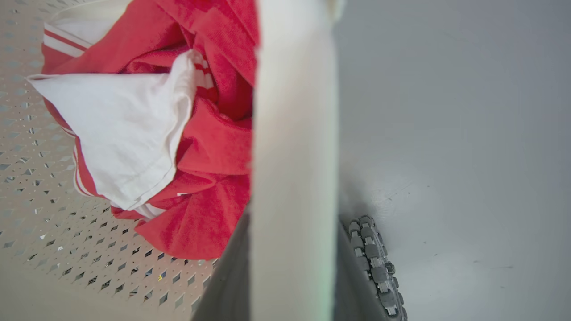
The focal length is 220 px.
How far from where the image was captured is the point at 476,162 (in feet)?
1.261

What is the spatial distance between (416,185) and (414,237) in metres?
0.128

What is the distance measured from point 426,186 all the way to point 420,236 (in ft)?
0.405

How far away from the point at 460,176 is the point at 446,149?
65mm

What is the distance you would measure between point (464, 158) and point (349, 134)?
0.211 metres

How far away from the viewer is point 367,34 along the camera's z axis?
1.065ft

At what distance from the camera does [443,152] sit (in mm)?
388

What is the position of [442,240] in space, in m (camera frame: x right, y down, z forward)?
(0.341, 0.179, 0.452)

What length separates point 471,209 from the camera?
0.416 m

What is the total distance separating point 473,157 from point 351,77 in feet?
0.875

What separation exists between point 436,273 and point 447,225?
11.7 centimetres

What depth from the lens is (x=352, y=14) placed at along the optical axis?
31.3 cm

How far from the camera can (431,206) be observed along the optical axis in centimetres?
42.9

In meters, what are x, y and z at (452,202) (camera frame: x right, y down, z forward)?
(0.336, 0.089, 0.422)

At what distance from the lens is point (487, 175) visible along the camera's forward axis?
38.7 cm

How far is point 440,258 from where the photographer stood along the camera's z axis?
1.506 ft

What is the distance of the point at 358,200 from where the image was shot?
453 millimetres

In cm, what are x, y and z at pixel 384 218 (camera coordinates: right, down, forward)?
(21.5, 13.0, 46.0)
